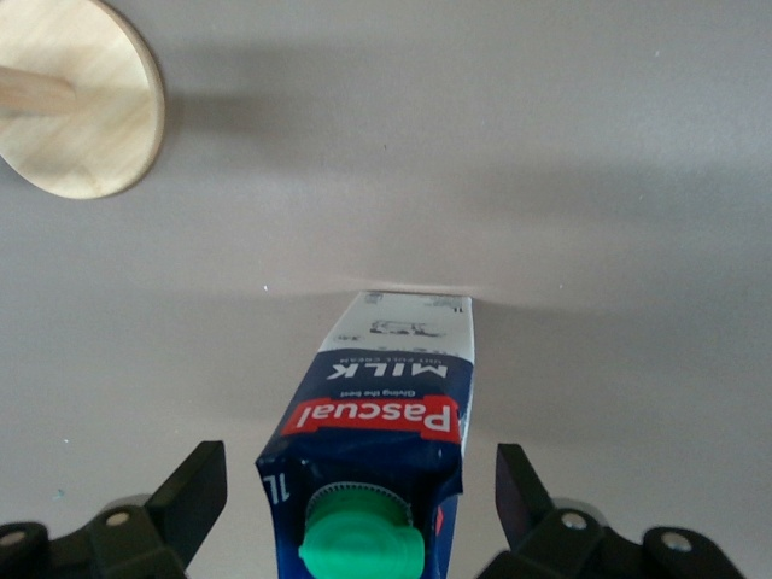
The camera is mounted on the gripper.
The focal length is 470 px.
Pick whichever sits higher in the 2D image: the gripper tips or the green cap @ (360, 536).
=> the gripper tips
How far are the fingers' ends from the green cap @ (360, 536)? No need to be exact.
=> 0.04 m
